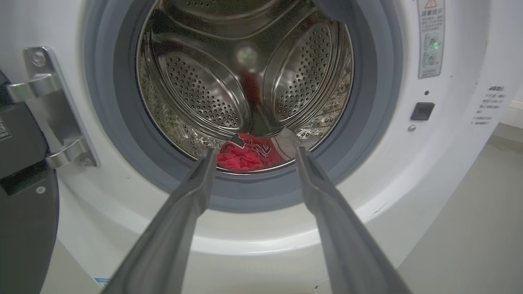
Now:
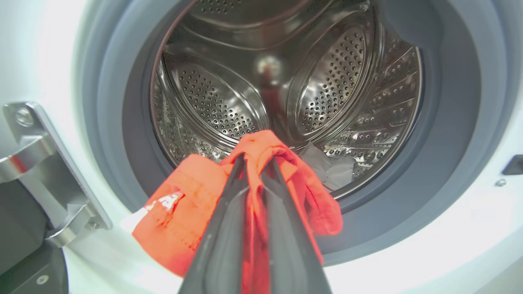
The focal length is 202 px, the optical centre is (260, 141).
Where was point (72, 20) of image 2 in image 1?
out of view
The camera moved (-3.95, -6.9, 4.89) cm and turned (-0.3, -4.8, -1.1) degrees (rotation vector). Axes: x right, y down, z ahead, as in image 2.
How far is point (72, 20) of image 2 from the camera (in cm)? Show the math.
Match in image 1: out of view, so can't triangulate
Estimated depth ≈ 12.0 cm
